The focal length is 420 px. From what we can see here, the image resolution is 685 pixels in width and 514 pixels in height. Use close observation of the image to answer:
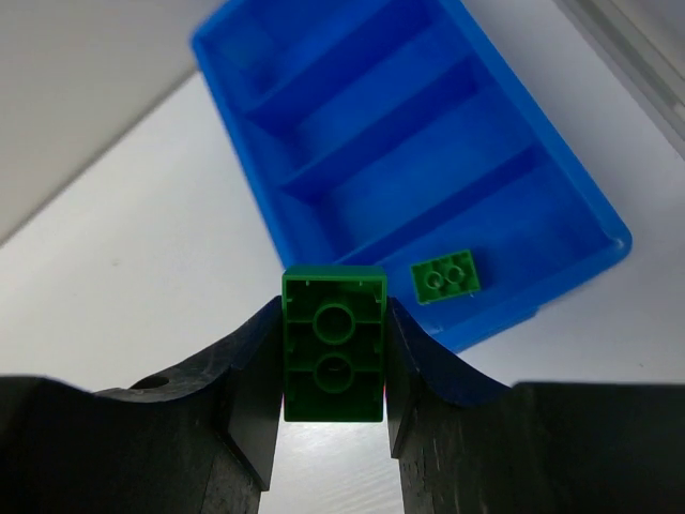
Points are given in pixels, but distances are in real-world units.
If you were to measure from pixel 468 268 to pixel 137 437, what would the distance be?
0.289 metres

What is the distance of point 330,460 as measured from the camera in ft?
1.179

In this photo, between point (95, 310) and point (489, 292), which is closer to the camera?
point (489, 292)

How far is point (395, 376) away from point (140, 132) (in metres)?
0.528

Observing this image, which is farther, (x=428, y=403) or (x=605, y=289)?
(x=605, y=289)

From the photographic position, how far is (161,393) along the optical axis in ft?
0.219

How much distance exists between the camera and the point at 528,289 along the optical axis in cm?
23.9

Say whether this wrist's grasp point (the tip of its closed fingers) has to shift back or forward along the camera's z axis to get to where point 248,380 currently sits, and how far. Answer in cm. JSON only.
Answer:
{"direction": "back", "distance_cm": 6.0}

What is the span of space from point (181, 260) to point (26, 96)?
0.762 feet

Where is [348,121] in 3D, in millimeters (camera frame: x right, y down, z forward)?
(-3, -124, 392)

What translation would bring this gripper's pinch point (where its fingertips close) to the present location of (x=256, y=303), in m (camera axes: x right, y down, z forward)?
(-0.088, 0.029, 0.262)

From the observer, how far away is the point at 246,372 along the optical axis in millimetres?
88

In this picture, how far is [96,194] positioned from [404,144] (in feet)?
1.346

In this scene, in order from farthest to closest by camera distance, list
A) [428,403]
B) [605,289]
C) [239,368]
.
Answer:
[605,289] → [239,368] → [428,403]

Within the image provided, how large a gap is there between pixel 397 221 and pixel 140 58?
33.9 cm

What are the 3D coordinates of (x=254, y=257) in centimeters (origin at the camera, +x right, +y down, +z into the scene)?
(-9.7, 0.4, 41.9)

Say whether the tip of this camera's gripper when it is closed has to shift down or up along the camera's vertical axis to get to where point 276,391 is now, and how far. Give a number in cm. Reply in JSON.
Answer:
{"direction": "down", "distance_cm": 2.0}

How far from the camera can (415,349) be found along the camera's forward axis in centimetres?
9.6

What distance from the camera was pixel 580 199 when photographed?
237 millimetres

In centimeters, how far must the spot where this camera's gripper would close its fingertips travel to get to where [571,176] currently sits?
16.8

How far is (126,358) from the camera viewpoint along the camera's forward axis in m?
0.474

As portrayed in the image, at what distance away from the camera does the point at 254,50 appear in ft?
1.357

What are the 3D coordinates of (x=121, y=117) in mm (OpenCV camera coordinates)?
(-283, -168, 511)

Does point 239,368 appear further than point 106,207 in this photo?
No

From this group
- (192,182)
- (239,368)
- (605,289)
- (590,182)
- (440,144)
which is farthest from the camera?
(192,182)

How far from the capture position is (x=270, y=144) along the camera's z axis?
38.9cm

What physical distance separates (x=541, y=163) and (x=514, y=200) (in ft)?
0.119
